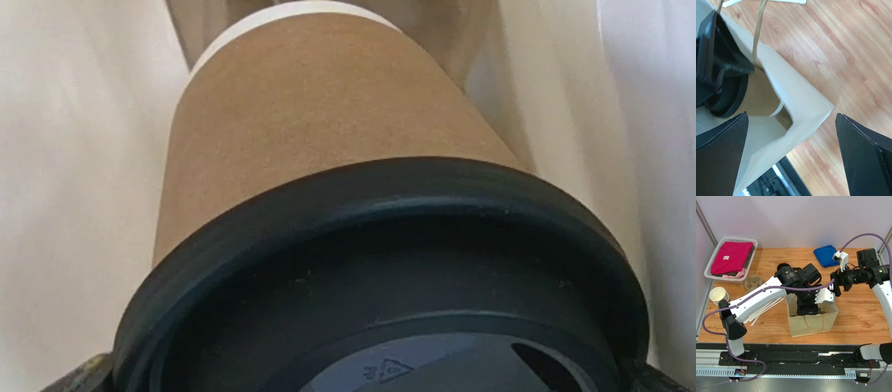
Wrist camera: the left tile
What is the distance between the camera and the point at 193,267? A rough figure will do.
12 centimeters.
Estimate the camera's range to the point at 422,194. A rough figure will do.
12 centimeters.
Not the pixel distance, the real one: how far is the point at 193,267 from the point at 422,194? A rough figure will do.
3 centimeters.
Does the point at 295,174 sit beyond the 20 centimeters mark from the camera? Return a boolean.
False
